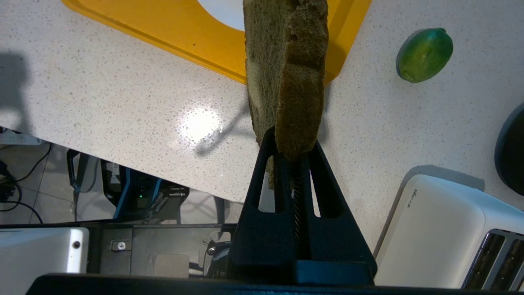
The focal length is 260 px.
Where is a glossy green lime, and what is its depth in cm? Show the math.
Location: (424, 54)
Edge pixels: (407, 38), (440, 71)
Apparent size = √((440 − 407)² + (71 − 38)²) = 47 px
Physical size ≈ 7.1 cm
Depth = focal length × physical size ÷ apparent size = 260 × 7.1 ÷ 47 = 39.3 cm
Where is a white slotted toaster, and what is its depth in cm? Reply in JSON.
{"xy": [450, 229], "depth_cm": 35.9}
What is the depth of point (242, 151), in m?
0.440
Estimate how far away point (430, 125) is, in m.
0.471
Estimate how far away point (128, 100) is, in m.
0.403
